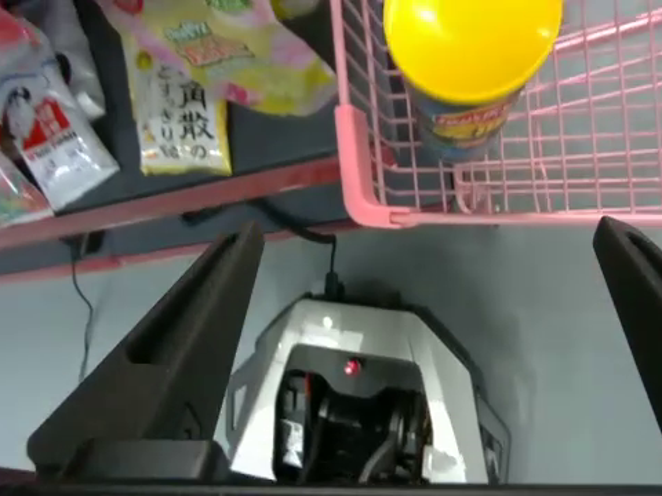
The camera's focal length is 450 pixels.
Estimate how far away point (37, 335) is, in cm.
143.1
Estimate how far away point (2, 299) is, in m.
1.447
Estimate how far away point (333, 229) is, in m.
1.049
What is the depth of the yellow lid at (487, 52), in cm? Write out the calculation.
True span ≈ 6.0 cm
Edges: (392, 52), (548, 52)
Apparent span = 548 - 392 = 156 px
Distance = focal length · true span / apparent span = 450 · 6.0 / 156 = 17.3 cm
